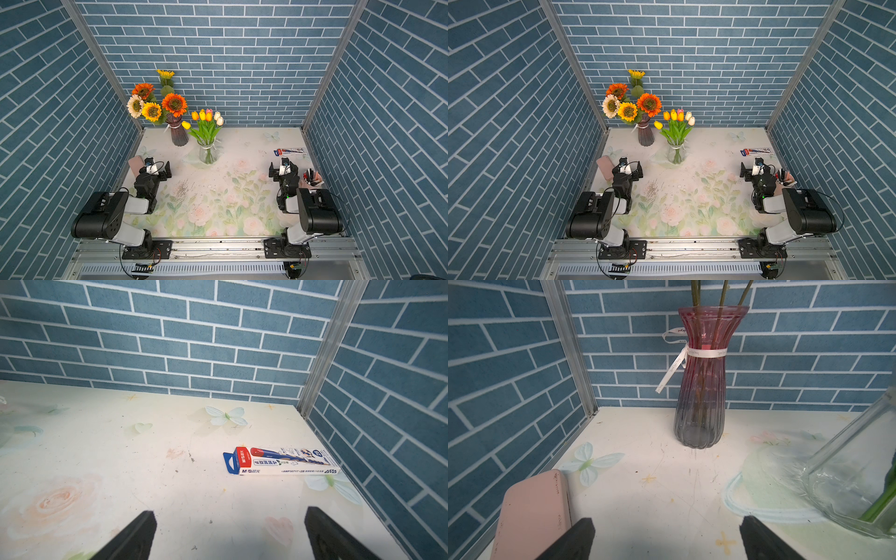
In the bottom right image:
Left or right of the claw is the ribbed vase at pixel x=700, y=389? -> right
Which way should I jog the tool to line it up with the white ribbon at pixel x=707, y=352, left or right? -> right
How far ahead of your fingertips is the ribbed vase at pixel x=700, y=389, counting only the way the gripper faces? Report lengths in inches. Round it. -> 8 inches
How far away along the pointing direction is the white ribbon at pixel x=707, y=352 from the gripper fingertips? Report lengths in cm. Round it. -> 19 centimeters
